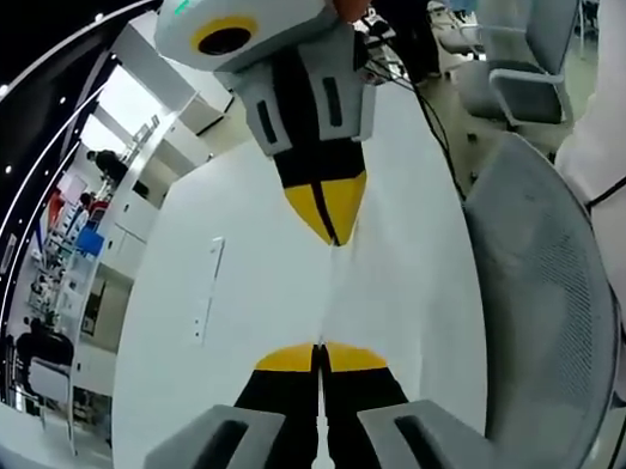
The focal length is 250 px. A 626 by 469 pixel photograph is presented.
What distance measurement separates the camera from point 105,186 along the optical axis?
3.395 meters

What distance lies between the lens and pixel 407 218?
42.2 centimetres

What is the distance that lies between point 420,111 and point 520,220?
1.311ft

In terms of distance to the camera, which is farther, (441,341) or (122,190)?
(122,190)

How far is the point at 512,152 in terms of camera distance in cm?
23.4

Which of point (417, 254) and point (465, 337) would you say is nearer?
point (465, 337)

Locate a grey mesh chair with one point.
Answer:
[542,333]

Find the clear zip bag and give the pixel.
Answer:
(329, 297)

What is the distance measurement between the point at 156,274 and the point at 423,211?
878mm

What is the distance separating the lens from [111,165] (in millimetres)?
3139

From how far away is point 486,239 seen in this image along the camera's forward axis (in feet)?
1.053

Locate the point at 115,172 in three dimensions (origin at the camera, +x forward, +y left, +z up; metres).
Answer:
(3.203, 3.326, 0.998)

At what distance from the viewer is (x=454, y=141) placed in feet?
4.315

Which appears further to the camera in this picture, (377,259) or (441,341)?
(377,259)

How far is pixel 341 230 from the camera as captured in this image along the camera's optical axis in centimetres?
14.9

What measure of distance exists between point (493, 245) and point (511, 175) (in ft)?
0.361

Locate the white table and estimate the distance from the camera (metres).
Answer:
(249,297), 0.517 metres

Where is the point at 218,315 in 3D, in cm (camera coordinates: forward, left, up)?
(53.7, 21.8, -18.8)

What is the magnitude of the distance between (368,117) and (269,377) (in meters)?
0.121

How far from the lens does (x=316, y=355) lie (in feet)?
0.322

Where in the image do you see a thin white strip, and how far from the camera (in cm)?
(207, 285), 60.6 cm
